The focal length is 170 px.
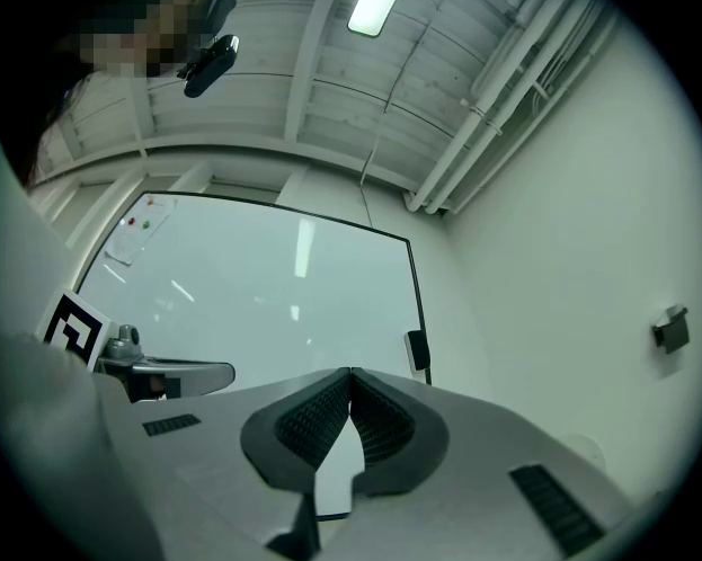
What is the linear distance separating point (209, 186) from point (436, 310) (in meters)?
2.065

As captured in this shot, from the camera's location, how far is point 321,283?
1.562 ft

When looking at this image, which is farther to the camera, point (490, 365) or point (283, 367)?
point (490, 365)

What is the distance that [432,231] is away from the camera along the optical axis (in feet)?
4.815

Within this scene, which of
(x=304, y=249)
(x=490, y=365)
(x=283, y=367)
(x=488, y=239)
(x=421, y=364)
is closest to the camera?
(x=283, y=367)

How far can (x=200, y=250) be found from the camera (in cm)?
39.7

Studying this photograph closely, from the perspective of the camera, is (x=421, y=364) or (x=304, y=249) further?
(x=304, y=249)

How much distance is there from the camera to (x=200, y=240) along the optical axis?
0.409 metres

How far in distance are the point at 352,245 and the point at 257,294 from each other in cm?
34.0

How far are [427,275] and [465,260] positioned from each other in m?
0.499

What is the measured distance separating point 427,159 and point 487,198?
25.77 inches

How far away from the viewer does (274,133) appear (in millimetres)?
1093

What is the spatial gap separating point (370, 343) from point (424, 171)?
1.736 metres

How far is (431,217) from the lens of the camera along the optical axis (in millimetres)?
1595

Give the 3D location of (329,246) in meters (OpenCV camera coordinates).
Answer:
(-0.070, -0.113, 0.549)

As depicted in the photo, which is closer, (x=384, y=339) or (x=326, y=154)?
(x=384, y=339)

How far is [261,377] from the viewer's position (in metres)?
0.319

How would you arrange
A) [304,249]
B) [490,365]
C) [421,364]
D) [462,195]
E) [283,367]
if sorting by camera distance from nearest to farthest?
[283,367] → [421,364] → [304,249] → [490,365] → [462,195]

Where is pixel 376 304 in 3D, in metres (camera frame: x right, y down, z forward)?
(0.077, 0.072, 0.498)

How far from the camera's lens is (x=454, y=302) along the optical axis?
1121 mm

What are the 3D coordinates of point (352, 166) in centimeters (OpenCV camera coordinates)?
(0.8, -96.1, 127.7)

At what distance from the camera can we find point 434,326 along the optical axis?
0.960 meters

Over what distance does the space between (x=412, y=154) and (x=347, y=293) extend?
5.154ft
